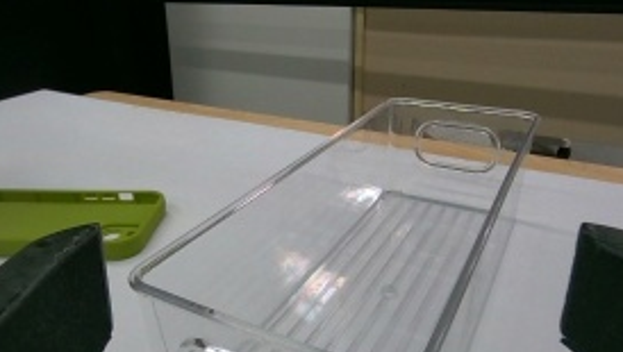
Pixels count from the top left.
delta depth the spot at (x=198, y=44) vs the spot at (x=85, y=73)? [m] Reply in plain English. Something like 0.26 m.
delta depth the spot at (x=176, y=98) vs the spot at (x=460, y=257)? [m] Reply in plain English. Something like 1.69 m.
delta depth the spot at (x=442, y=37) vs the spot at (x=176, y=173)? [m] Reply in plain English. Something like 1.02 m.
Distance of the spot at (x=198, y=44) relative to the spot at (x=442, y=37)? [m] Reply in plain English. Roughly 0.88 m.
Please determine how far apart the spot at (x=510, y=141) and the spot at (x=176, y=98) are. [m] Reply in plain English. 1.81 m or so.
Give the depth of the spot at (x=510, y=141) relative to the camera. [m] Reply in plain English. 0.33 m or so.
Length of the straight line joining the spot at (x=176, y=173) and the spot at (x=460, y=257)? [m] Reply in plain English. About 0.25 m.
